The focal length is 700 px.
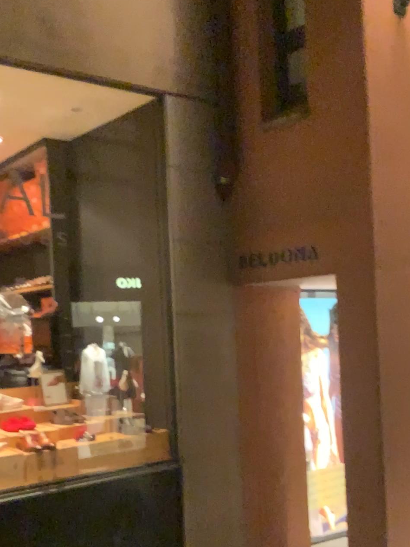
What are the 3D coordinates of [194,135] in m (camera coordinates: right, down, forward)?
(-0.08, -0.97, 5.02)

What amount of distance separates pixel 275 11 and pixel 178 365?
2.46 metres

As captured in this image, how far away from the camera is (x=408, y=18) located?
4612mm

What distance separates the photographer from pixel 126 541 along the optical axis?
14.5ft

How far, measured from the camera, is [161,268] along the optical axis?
4.75 m

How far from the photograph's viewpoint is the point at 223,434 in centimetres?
486

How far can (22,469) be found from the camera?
405 cm

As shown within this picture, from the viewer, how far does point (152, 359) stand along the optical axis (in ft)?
15.4

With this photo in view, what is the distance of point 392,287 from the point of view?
14.3ft

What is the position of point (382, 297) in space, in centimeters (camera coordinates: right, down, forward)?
(109, 15, 432)

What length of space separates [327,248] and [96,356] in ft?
5.93

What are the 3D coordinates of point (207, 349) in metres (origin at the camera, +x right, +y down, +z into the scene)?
(0.02, 0.53, 4.88)

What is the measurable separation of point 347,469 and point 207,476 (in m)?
1.06

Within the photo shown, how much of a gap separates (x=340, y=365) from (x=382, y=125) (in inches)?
61.1

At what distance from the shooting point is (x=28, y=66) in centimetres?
422

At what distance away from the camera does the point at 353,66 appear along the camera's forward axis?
424cm

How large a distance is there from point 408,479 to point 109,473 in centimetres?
187
